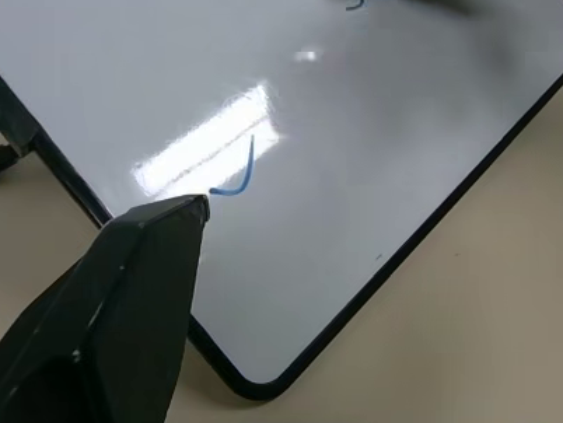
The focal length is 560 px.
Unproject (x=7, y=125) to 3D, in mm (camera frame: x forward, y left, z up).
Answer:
(169, 80, 26)

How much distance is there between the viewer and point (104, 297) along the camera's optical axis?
0.067 metres

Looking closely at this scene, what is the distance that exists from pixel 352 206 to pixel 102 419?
151mm

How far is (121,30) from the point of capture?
0.191 meters

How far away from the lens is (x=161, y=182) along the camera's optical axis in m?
0.183

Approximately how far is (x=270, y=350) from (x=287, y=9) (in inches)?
5.24

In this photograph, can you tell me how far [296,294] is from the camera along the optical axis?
189 millimetres

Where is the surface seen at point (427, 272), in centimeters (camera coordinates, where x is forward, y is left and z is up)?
(23.3, -6.2, -2.6)

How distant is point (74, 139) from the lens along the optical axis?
0.176 m

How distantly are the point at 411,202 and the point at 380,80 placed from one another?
0.054 metres

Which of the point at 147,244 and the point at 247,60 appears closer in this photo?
the point at 147,244

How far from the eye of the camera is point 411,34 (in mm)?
242

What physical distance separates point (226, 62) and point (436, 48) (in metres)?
0.102

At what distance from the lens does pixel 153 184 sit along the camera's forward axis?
0.182 m

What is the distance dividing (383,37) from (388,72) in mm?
17

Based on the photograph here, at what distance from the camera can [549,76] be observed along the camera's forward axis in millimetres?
264

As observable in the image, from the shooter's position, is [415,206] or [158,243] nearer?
[158,243]

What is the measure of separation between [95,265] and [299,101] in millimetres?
151

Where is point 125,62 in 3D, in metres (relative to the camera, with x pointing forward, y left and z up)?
(0.189, 0.052, 0.050)

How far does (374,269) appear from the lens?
203 mm
